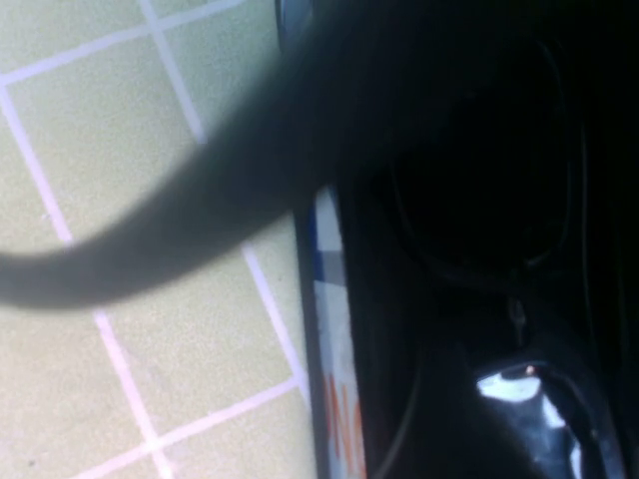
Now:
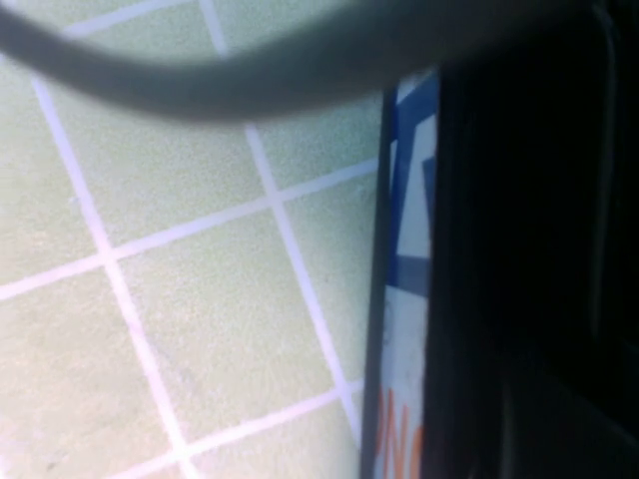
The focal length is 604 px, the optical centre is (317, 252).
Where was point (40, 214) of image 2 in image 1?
[14, 230]
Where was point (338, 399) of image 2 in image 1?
[297, 387]
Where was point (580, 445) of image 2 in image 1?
on the gripper
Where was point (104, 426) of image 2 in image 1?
[80, 423]
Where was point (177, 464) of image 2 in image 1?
[149, 455]
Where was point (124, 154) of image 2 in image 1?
[90, 173]
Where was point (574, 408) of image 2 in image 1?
on the gripper
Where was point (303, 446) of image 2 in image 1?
[266, 432]
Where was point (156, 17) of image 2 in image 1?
[115, 50]
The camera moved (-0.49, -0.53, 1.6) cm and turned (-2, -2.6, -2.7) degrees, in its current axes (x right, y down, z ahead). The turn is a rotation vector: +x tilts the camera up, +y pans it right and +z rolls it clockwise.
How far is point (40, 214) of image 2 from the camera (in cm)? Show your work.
Match in image 1: (14, 230)
Lens distortion: small
Corrected for the turn = (14, 230) rotated by (2, 2.6, 2.7) degrees = (49, 196)
Shift in y = 196 − 214 = -18 px
Pixels from centre = 196 − 252 = -56 px
Depth = (focal length × move down − pixels from centre × move ahead) / shift = (604 × (-0.53) − (-56) × 1.6) / (-18) = (-320.12 − (-89.6)) / (-18) = -230.52 / (-18) = 12.8 cm
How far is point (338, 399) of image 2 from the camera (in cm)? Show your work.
Match in image 1: (297, 387)
Lens distortion: small
Corrected for the turn = (297, 387) rotated by (2, 2.6, 2.7) degrees = (319, 365)
Shift in y = 365 − 399 = -34 px
Pixels from centre = 365 − 252 = 113 px
Depth = (focal length × move down − pixels from centre × move ahead) / shift = (604 × (-0.53) − 113 × 1.6) / (-34) = (-320.12 − 180.8) / (-34) = -500.92 / (-34) = 14.7 cm
